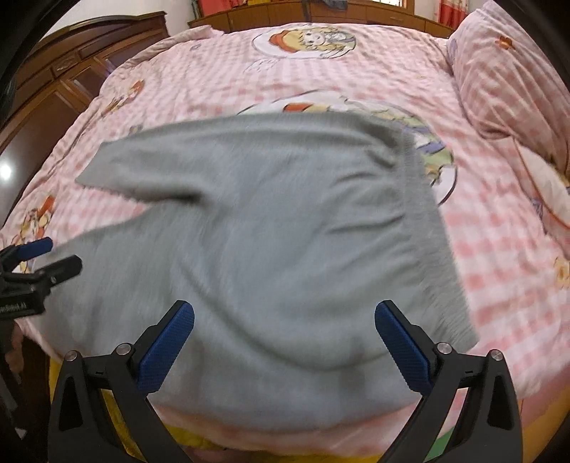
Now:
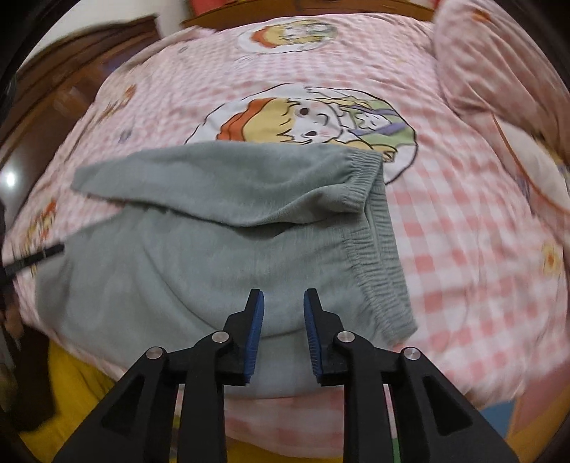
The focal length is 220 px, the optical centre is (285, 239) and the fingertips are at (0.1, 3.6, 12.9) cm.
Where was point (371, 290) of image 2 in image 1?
[443, 305]
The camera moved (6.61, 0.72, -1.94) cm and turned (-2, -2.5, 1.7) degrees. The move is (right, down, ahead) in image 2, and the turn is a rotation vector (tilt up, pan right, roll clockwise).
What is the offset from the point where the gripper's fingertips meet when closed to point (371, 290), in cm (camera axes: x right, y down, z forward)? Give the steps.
Same point in image 1: (443, 305)
Lens distortion: too large to triangulate
Depth ≈ 14.1 cm
Right of the camera ≈ 6.0 cm
Down from the camera ≈ 3.5 cm
From the fingertips = (right, down, depth) - fingertips = (6.0, 3.5, 14.1) - (0.1, 3.6, 12.9) = (5.9, -0.1, 1.2) cm
Is that point where the fingertips would close? no
